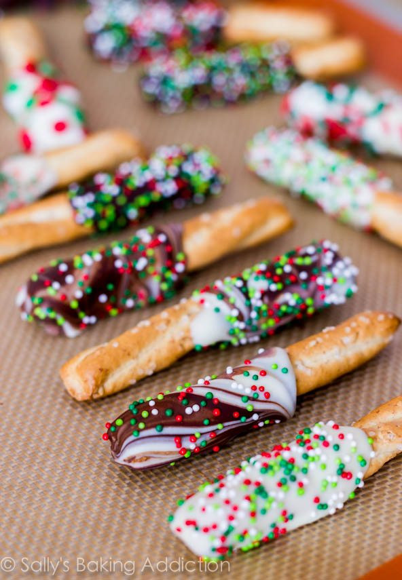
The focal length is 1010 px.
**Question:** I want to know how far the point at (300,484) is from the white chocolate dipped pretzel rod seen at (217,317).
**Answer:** approx. 6.0 cm

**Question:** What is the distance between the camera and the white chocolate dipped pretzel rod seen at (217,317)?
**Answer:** approx. 29.2 cm

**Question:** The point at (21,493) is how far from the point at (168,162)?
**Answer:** approx. 13.0 cm

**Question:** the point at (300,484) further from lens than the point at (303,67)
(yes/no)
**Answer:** no

